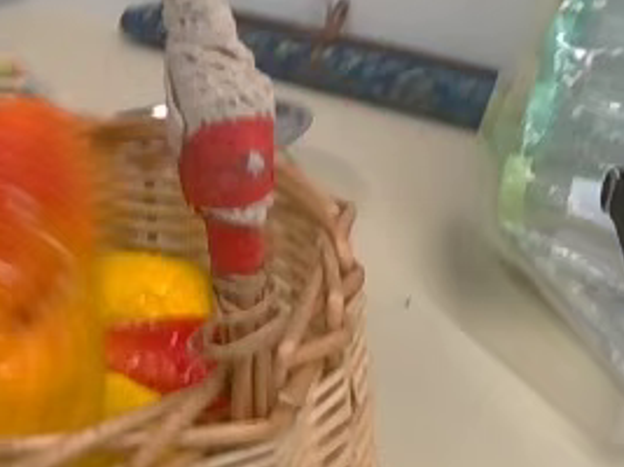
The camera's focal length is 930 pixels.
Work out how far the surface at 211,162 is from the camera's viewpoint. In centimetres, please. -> 18.6
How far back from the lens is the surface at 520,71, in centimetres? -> 45.2
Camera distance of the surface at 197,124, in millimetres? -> 187
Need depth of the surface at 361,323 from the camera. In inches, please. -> 10.6
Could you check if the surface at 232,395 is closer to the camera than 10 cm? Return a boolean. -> False
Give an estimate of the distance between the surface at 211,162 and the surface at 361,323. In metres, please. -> 0.098
